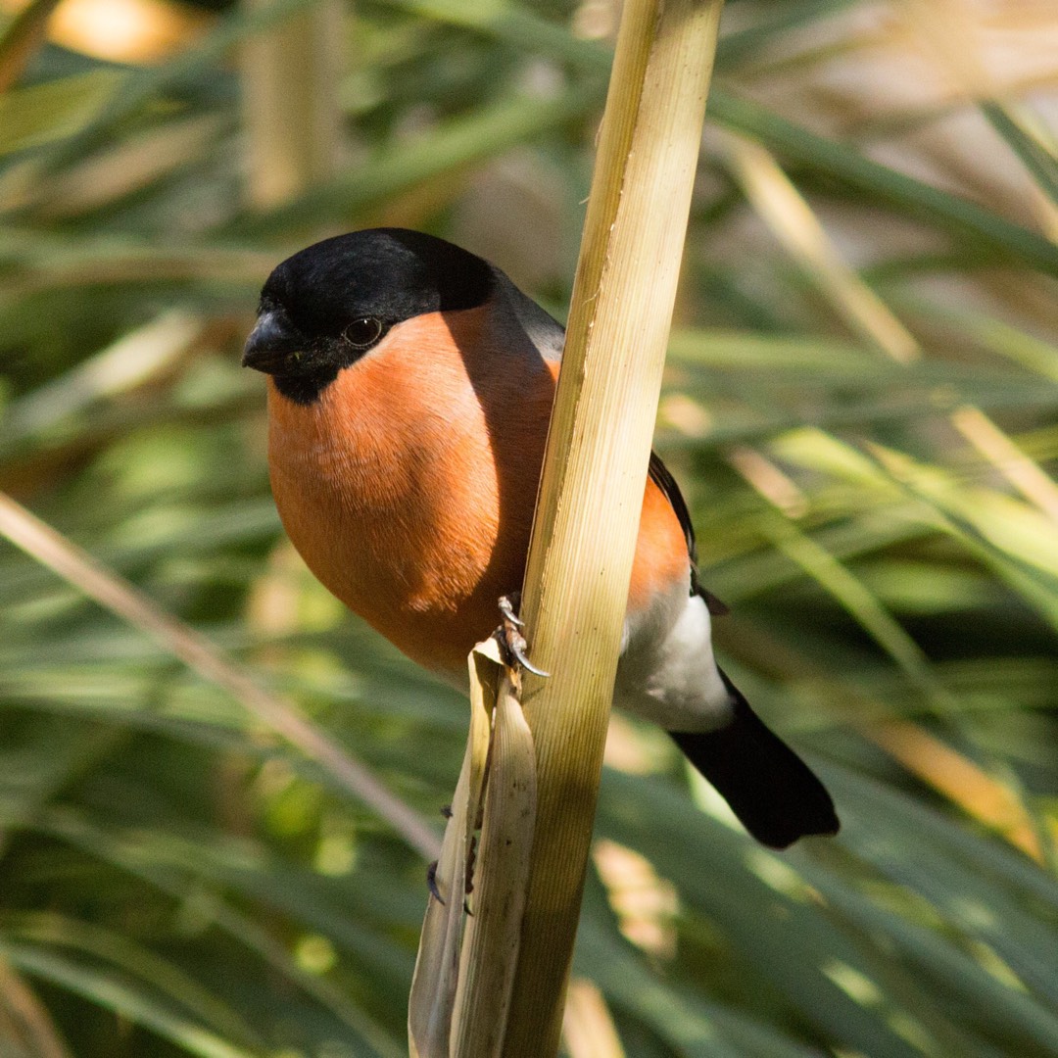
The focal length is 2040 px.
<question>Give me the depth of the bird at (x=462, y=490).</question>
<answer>About 34.3 cm.</answer>
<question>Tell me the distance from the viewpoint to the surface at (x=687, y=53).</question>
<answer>About 26.7 cm.</answer>
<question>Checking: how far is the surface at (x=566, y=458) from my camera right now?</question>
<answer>About 27.9 cm.</answer>
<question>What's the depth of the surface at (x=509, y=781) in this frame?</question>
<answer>About 28.6 cm.</answer>
